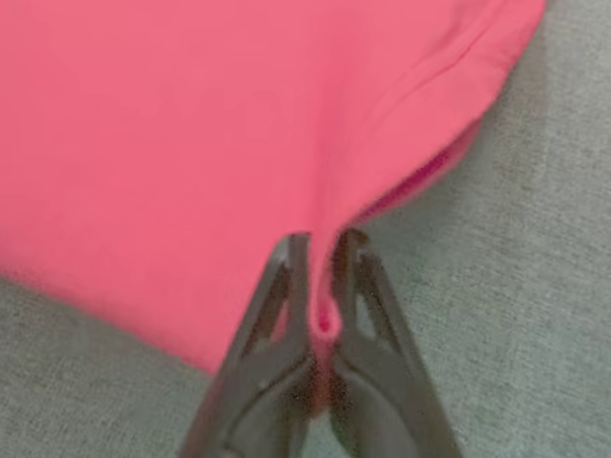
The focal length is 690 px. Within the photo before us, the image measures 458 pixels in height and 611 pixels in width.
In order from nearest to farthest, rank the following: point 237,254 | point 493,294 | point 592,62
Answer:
point 237,254 → point 493,294 → point 592,62

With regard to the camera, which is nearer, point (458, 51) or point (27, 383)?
point (27, 383)

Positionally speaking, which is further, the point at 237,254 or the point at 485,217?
the point at 485,217

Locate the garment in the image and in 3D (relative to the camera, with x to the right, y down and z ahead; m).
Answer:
[117,100], at (-0.053, -0.037, 0.195)

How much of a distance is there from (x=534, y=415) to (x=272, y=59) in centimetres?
12.4

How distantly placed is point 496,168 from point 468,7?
0.053 metres

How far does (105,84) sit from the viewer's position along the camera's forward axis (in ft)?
0.647

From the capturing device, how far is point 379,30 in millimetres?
213

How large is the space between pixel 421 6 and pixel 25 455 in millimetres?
172

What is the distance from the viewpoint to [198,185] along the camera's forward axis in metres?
0.181

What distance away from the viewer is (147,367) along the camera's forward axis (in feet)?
0.599

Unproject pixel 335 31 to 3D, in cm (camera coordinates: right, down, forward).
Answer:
(0.9, -6.2, 21.3)

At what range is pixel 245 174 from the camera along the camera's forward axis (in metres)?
0.184

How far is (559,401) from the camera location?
0.184 m

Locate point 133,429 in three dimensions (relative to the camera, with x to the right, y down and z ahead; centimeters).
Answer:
(-4.3, 5.0, 17.6)

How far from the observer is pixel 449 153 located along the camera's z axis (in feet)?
0.619

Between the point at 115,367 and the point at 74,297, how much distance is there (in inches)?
1.06

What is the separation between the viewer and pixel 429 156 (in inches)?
7.10
